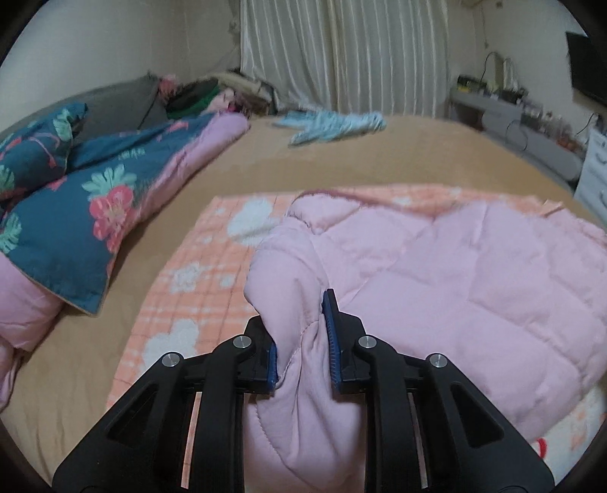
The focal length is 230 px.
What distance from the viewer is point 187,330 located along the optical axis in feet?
0.829

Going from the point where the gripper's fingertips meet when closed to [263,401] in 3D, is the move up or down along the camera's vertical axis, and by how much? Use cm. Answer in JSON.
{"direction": "down", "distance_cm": 2.3}

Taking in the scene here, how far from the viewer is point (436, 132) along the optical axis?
88.3 cm

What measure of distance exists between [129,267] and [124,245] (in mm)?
90

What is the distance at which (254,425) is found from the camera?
65mm

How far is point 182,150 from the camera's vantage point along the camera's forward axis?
0.595 metres

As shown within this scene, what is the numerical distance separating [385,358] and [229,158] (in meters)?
0.827

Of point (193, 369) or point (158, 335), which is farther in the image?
point (158, 335)

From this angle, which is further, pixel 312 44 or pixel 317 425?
pixel 312 44

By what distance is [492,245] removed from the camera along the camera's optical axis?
0.153m

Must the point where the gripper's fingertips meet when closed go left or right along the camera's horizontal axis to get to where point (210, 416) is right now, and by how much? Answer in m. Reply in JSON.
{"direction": "left", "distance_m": 0.022}

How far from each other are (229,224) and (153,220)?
0.238 metres

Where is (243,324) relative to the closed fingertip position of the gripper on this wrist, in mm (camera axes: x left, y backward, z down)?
(69, -124, 62)

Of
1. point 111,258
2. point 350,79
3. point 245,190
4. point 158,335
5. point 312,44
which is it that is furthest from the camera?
point 350,79

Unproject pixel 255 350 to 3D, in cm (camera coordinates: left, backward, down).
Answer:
(1.7, -7.4, 3.8)

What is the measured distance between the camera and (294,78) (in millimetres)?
1945

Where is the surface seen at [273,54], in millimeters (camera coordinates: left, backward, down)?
(295, -1770, -1875)

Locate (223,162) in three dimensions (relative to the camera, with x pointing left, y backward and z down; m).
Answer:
(0.273, -0.739, -0.273)

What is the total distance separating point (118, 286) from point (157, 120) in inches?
60.80

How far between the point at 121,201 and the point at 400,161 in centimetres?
70.1

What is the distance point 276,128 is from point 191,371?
46.49 inches

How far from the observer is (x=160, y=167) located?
0.485m

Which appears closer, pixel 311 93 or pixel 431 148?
pixel 431 148

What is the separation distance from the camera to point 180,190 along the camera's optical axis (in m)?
0.601

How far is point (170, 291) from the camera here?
30.6 cm

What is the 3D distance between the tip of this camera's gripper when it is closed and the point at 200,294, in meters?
0.222

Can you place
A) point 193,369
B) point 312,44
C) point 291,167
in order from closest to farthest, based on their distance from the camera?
point 193,369 → point 291,167 → point 312,44
